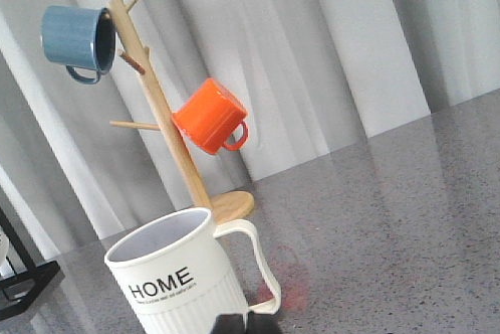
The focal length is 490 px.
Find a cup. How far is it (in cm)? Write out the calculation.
Pixel: (213, 113)
Endpoints: (194, 143), (237, 99)
Size in the image = √((237 − 194)² + (143 − 99)²) = 62 px
True size ≈ 7.6 cm
Distance from the camera = focal length × true size / size in the image = 490 × 7.6 / 62 = 60.1 cm
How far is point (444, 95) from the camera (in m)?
0.705
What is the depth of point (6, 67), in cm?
72.5
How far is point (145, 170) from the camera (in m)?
0.783
